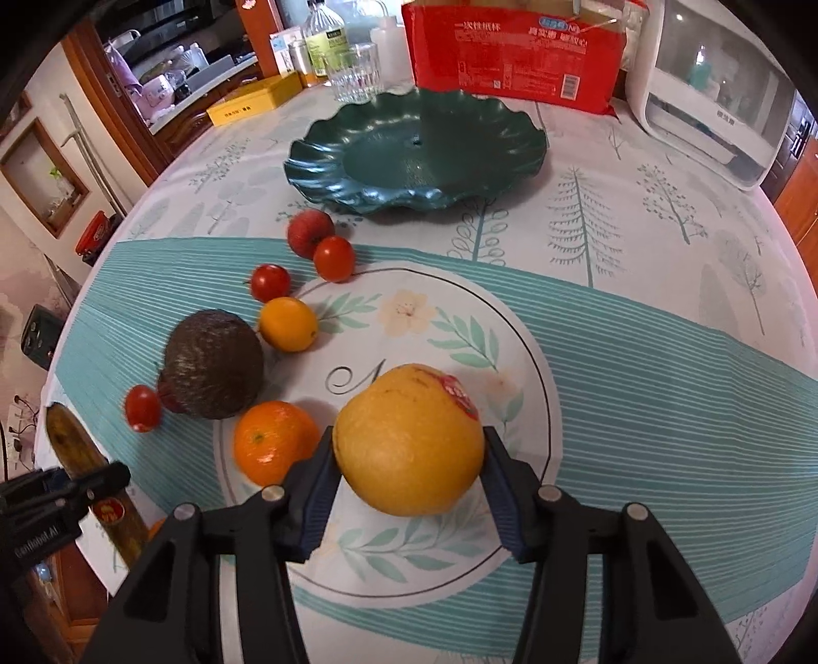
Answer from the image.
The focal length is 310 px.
Operator: Can you tell whether the large yellow citrus fruit is broader than 0.02 m? (Y/N)
Robot: Y
